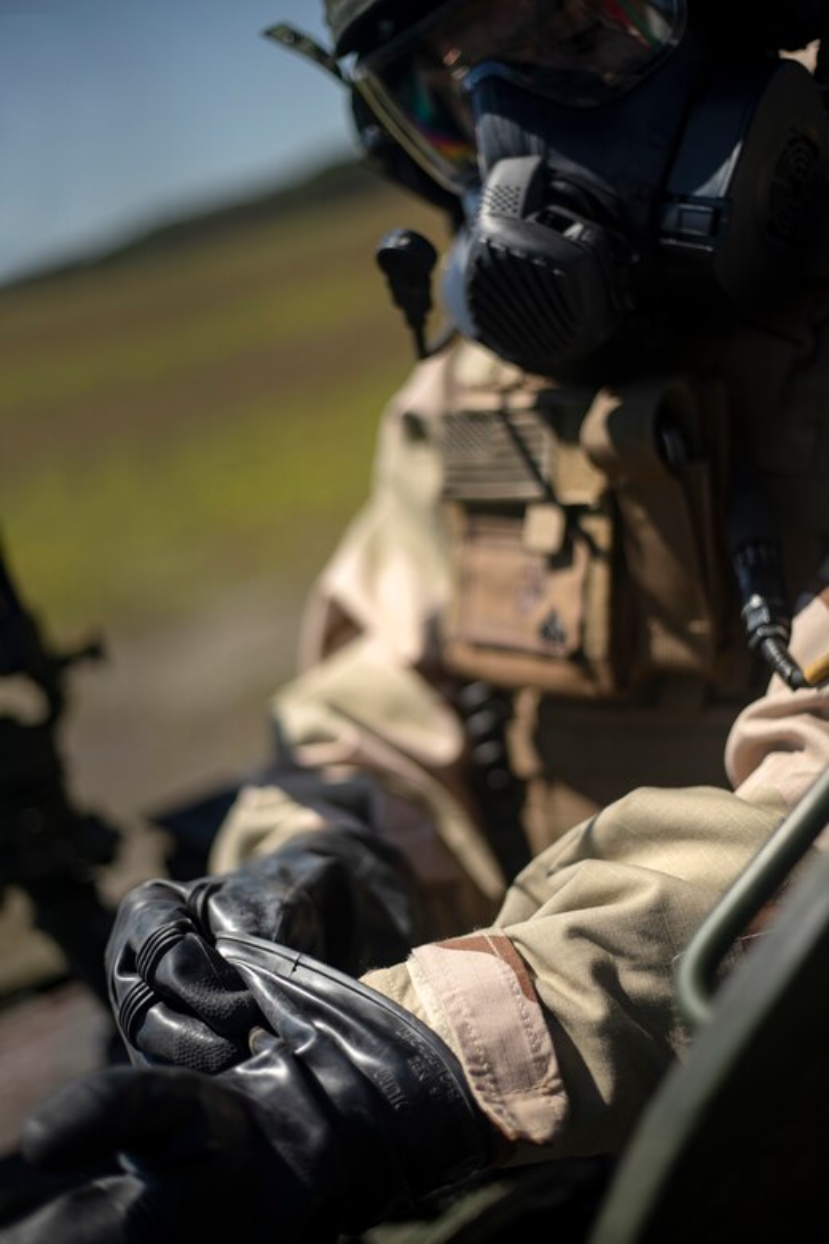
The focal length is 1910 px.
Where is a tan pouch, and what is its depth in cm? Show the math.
Position in the image: (587, 541)
Opposite edges: (542, 688), (632, 388)
Size in the image = sqrt((632 - 542)^2 + (688 - 388)^2) = 313 px
Real size ≈ 17.6 cm
Distance = focal length * real size / size in the image = 1910 * 17.6 / 313 = 107.4 cm
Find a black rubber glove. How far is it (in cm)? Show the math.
Position in the image: (263, 903)
Opposite edges: (113, 1008), (404, 862)
Size in the image = sqrt((404 - 113)^2 + (1008 - 862)^2) = 326 px
Real size ≈ 15.3 cm
Distance = focal length * real size / size in the image = 1910 * 15.3 / 326 = 89.6 cm
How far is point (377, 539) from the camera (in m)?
1.254
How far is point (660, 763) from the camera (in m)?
1.080
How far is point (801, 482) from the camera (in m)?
1.013
